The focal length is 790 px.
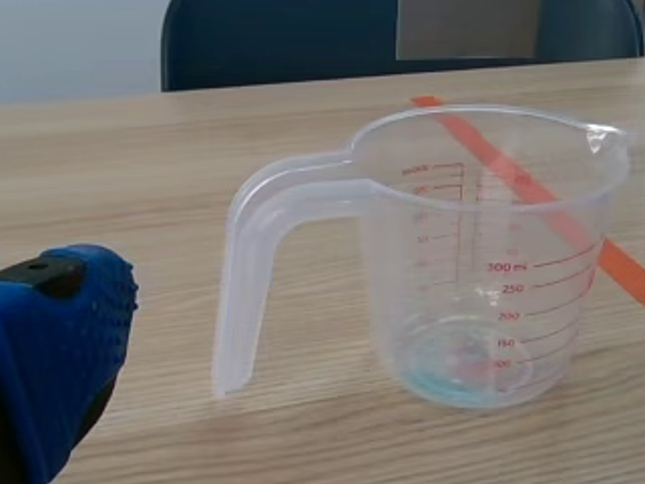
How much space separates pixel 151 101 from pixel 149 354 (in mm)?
333

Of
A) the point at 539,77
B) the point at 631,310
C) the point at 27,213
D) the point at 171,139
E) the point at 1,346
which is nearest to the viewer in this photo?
the point at 1,346

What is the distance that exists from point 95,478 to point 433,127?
169 millimetres

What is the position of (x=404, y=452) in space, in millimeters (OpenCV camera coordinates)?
(27, 70, 257)

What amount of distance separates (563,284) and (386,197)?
2.52 inches

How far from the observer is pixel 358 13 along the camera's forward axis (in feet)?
2.357

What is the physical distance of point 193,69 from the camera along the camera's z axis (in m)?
0.681

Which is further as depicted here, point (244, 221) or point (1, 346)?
point (244, 221)

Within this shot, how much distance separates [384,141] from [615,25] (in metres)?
0.519

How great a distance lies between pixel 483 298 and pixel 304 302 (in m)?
0.121

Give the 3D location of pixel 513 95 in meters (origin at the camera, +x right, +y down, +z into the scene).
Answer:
(0.148, -0.113, 0.609)

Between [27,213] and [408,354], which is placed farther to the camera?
[27,213]

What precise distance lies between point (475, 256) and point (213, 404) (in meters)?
0.113

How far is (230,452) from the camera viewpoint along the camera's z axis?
0.853ft

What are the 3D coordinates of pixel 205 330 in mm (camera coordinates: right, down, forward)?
(-47, 37, 327)

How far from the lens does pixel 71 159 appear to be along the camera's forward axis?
0.501 metres

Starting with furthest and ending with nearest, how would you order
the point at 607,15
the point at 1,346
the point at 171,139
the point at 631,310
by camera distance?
the point at 607,15 > the point at 171,139 > the point at 631,310 > the point at 1,346

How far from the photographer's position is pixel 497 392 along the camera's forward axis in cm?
25.9

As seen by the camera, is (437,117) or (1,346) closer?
(1,346)

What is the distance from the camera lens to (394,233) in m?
0.238

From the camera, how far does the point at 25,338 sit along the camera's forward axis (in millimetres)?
89

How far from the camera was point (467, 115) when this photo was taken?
0.298 m

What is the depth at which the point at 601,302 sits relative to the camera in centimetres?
33.9
